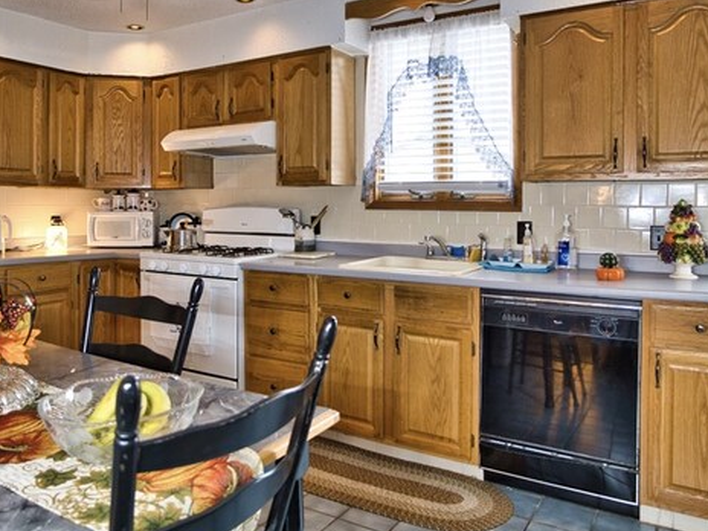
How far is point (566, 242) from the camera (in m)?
2.91
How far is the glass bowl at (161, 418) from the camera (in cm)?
100.8
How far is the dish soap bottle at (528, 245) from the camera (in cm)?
297.3
